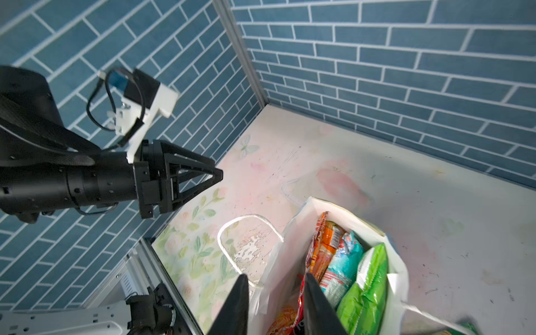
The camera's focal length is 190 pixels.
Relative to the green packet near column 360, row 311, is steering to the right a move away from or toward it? toward
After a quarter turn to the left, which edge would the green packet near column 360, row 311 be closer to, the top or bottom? top
